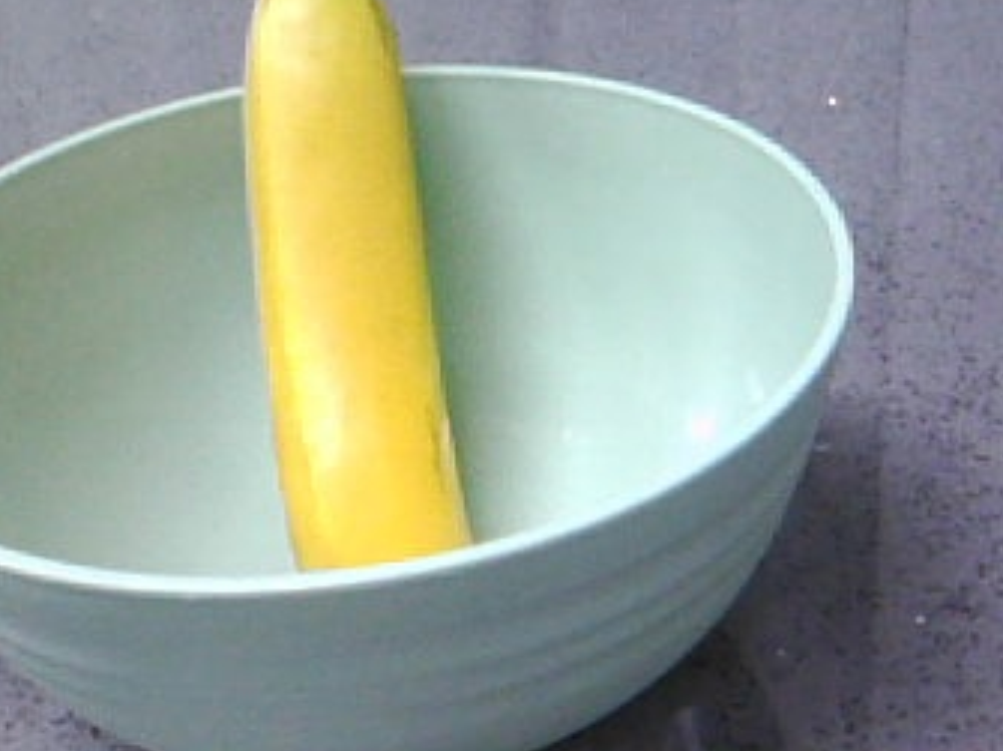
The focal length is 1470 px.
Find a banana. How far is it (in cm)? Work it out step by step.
Position in the image: (366, 456)
Edges: (257, 261), (423, 237)
Size in pixels = √((423 - 257)² + (261 - 237)²) = 168 px
True size ≈ 3.8 cm
Depth = focal length · true size / size in pixels = 1470 · 3.8 / 168 = 33.2 cm
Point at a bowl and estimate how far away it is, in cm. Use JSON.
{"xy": [40, 387], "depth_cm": 33.9}
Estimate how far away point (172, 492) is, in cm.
36.1
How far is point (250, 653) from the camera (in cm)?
23.0
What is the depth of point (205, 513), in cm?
36.3
